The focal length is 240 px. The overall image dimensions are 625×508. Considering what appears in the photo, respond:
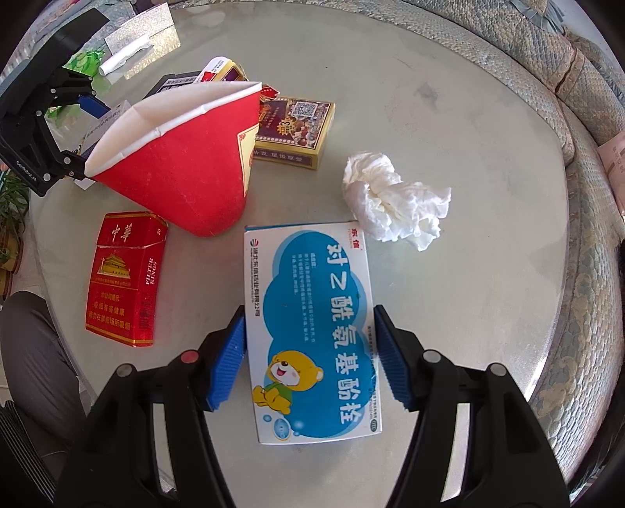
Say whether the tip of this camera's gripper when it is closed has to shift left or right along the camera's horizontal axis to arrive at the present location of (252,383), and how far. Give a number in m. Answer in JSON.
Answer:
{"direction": "left", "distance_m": 0.029}

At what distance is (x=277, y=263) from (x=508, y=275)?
0.577ft

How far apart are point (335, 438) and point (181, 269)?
0.137 meters

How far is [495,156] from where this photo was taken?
18.1 centimetres

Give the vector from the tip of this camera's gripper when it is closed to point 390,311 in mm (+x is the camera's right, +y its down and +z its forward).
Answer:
(46, 0, 8)

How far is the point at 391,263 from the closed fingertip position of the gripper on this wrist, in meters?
0.059

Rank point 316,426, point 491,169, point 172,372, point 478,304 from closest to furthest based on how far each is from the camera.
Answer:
point 172,372, point 316,426, point 478,304, point 491,169

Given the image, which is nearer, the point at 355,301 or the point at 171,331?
the point at 355,301

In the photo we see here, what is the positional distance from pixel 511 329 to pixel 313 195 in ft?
0.606

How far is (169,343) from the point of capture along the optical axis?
0.129m

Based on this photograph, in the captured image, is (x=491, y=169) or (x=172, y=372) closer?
(x=172, y=372)

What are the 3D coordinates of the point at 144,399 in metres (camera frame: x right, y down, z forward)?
(-0.060, 0.053, 0.057)

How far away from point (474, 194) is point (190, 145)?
0.671 feet

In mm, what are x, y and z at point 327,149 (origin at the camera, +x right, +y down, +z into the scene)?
(11, -78, 173)

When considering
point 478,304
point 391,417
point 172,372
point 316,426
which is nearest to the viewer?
point 172,372

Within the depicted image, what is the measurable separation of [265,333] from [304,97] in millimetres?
203

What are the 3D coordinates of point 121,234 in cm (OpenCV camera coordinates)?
(-13.1, -1.1, 12.5)

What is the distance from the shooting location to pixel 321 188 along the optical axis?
162 mm

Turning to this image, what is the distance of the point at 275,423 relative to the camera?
0.291 ft

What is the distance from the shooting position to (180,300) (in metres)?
0.138

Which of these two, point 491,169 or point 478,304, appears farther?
point 491,169

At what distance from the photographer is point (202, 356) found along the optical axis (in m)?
0.076

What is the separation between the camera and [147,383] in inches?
2.44

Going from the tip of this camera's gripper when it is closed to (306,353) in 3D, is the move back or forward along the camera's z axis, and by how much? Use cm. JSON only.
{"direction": "back", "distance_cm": 3.0}

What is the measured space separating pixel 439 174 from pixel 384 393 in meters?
0.166

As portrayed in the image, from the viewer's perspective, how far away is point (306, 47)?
0.231m

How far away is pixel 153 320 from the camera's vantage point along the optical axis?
130 mm
